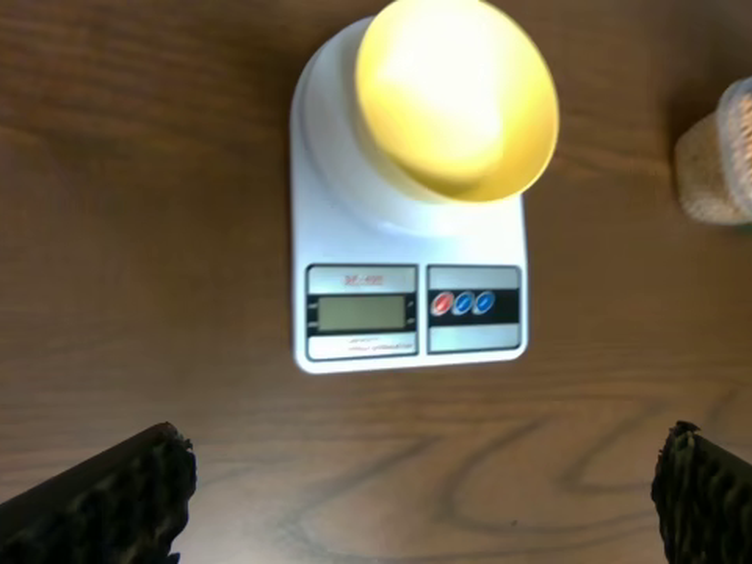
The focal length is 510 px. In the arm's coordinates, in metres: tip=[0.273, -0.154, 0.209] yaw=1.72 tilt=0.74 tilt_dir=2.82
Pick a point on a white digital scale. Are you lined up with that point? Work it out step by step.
White digital scale: at (408, 260)
Going straight down, the gripper lands at: (283, 406)
Error right in the image: about 0.065 m
Error up in the image: about 0.087 m
Image right, in the arm's axes = (cos(yaw), sin(yaw)) = (cos(1.72), sin(1.72)) = (-0.149, 0.989)
Image up, in the arm's axes = (-sin(yaw), cos(yaw)) = (-0.989, -0.149)
Move = error right * image right + error up * image up = 0.065 * (-0.149, 0.989) + 0.087 * (-0.989, -0.149) = (-0.096, 0.051) m
Goal = tip + move = (0.273, -0.154) + (-0.096, 0.051) = (0.177, -0.103) m
Length of the move = sqrt((-0.096)^2 + 0.051^2) = 0.109 m
Lined up (within 0.02 m)? 0.109 >= 0.02, so no
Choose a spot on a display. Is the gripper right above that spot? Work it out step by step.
Display: at (350, 312)
Going straight down, the gripper lands at: (283, 406)
Error right in the image: about 0.031 m
Error up in the image: about 0.054 m
Image right, in the arm's axes = (cos(yaw), sin(yaw)) = (cos(1.72), sin(1.72)) = (-0.149, 0.989)
Image up, in the arm's axes = (-sin(yaw), cos(yaw)) = (-0.989, -0.149)
Move = error right * image right + error up * image up = 0.031 * (-0.149, 0.989) + 0.054 * (-0.989, -0.149) = (-0.058, 0.023) m
Goal = tip + move = (0.273, -0.154) + (-0.058, 0.023) = (0.215, -0.131) m
Length of the move = sqrt((-0.058)^2 + 0.023^2) = 0.062 m
Lined up (within 0.02 m)? 0.062 >= 0.02, so no
